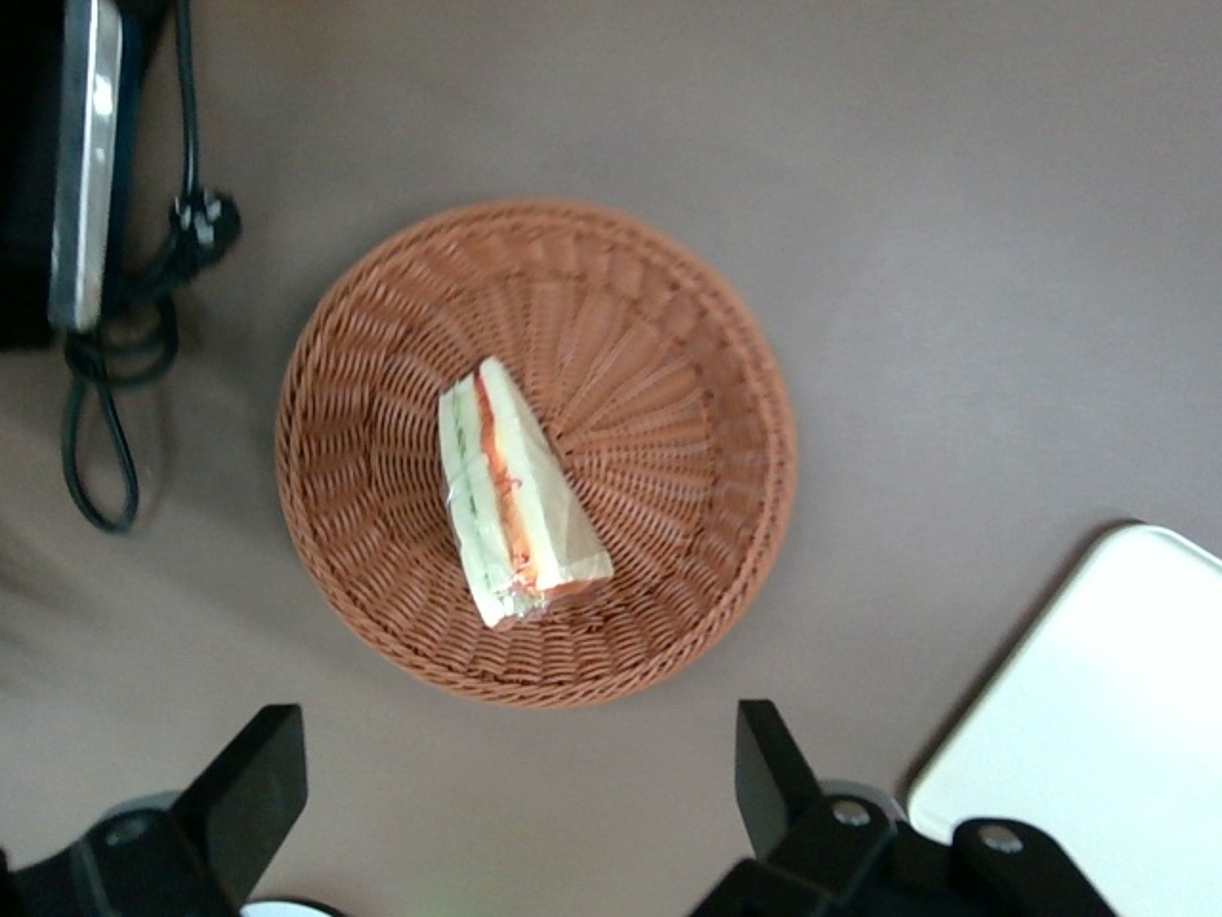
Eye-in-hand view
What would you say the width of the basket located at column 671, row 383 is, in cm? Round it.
30 centimeters

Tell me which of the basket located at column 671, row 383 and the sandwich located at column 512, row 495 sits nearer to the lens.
The sandwich

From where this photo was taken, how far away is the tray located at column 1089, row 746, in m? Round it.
0.50 meters

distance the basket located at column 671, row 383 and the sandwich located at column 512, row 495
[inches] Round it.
5 inches

